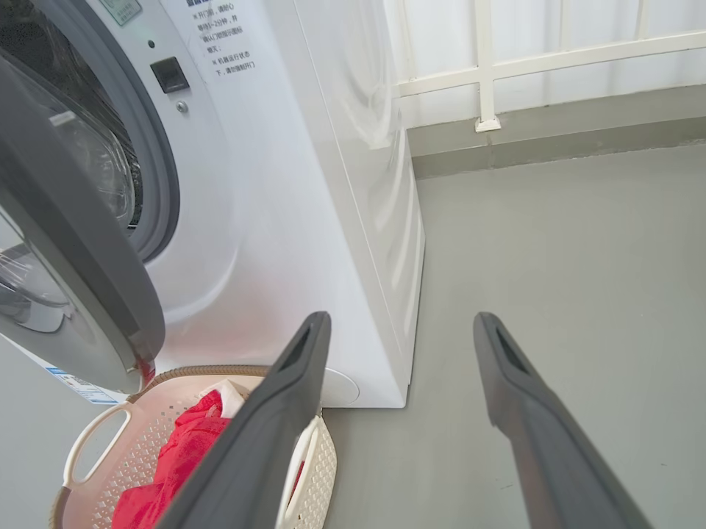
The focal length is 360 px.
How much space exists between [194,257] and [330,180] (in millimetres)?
194

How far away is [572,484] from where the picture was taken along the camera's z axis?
0.055 m

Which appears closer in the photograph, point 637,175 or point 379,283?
point 379,283

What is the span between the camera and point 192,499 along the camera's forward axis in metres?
0.058

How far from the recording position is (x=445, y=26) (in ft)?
3.508

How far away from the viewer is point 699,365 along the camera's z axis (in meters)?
0.444

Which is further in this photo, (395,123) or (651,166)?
(651,166)

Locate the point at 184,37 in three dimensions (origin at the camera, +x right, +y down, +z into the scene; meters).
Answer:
(-0.111, -0.149, 0.260)

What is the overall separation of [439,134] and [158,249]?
102.6 centimetres

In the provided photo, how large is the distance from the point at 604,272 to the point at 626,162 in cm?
47.8

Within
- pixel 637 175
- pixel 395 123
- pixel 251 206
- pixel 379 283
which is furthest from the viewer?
pixel 637 175

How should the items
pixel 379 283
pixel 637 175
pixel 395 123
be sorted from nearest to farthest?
pixel 379 283
pixel 395 123
pixel 637 175

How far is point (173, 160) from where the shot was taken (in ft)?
1.140

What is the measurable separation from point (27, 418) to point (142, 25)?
0.868 metres

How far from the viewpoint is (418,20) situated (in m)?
1.081

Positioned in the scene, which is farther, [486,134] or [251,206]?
[486,134]

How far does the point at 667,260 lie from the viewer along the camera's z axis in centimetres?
61.1

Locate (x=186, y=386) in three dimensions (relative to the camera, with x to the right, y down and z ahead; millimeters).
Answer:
(-239, 177, 531)

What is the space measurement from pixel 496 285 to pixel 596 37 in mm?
867

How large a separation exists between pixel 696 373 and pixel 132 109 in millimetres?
718

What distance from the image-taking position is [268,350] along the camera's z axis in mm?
465

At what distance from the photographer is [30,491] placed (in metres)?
0.614

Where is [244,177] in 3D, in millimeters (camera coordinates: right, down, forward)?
(-89, -71, 316)
